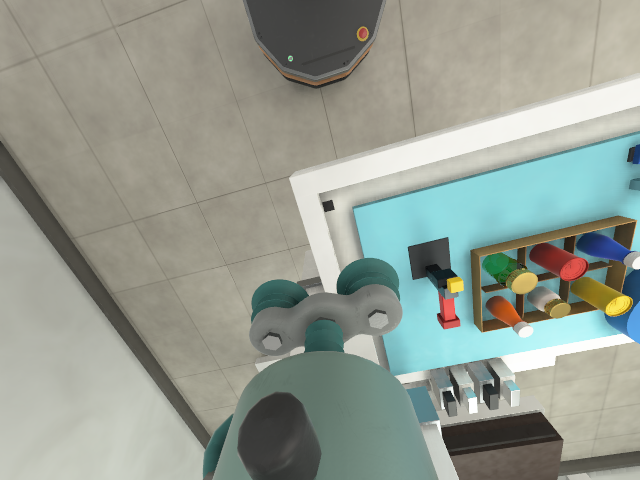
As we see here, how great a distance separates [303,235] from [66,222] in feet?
5.01

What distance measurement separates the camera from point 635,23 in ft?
3.80

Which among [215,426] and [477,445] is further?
[215,426]

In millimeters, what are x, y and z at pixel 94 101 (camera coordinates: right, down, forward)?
(-1211, -743, 1298)

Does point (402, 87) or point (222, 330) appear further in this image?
point (222, 330)

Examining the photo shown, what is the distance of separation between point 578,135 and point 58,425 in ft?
8.23

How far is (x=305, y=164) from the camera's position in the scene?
1411 mm

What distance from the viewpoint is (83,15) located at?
116.2 cm

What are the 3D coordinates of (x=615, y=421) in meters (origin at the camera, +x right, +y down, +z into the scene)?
(2.747, 1.687, 2.247)

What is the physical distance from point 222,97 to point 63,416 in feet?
6.53

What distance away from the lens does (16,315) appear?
1.28 m

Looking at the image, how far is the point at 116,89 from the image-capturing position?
1.28 meters

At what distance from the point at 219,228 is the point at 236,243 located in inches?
5.61

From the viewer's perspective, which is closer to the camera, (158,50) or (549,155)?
(549,155)

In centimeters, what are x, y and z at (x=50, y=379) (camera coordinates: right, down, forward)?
(-150.8, 78.1, 135.3)

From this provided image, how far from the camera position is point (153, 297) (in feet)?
5.80

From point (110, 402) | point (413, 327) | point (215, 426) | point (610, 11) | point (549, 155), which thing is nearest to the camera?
point (549, 155)

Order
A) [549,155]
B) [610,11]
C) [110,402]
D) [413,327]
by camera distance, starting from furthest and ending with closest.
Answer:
[110,402] > [610,11] > [413,327] > [549,155]

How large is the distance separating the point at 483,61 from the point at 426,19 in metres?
0.36

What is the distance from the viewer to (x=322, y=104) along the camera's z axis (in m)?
1.29

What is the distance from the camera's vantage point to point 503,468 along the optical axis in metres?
1.33

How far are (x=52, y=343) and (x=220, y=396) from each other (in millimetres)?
1284

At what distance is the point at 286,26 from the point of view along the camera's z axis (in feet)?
3.18
